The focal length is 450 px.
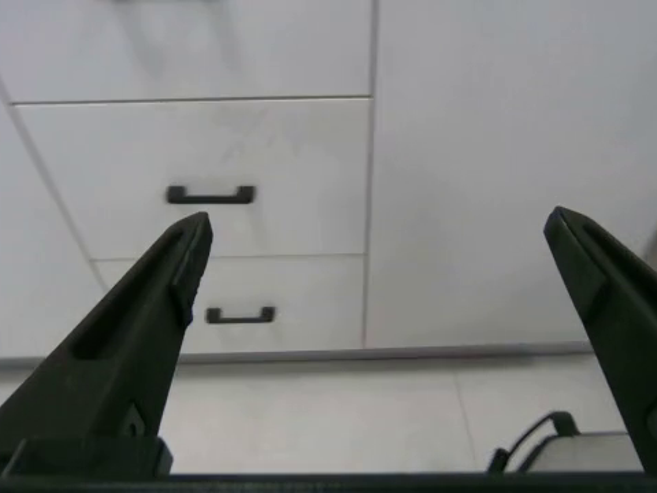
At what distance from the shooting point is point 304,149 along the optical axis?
0.507 meters

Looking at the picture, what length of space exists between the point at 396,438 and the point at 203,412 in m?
0.330

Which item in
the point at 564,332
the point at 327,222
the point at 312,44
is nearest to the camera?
the point at 312,44

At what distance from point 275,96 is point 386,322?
385 millimetres

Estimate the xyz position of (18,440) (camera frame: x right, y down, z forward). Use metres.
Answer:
(-0.045, 0.028, 0.067)

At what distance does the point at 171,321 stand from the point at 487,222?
1.738 feet

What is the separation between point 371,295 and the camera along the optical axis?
657 millimetres

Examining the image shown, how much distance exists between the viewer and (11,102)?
0.482 metres

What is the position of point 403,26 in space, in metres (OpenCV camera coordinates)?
(0.071, -0.208, 0.421)

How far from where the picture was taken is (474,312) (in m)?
0.684

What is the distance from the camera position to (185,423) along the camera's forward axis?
758mm

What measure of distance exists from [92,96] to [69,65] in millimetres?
34

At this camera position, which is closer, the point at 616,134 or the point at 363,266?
the point at 616,134

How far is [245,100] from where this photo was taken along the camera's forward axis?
47.2 centimetres

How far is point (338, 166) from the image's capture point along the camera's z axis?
0.519 m

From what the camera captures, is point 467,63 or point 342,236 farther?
point 342,236

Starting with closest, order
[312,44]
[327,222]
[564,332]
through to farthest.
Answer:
[312,44], [327,222], [564,332]

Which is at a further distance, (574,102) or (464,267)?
(464,267)

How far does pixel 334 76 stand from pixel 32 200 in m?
0.396

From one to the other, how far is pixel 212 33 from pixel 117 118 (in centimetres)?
14.5

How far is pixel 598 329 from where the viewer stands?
4.00 inches

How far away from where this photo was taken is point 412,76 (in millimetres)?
452

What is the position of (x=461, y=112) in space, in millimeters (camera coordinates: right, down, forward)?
(144, -144, 476)
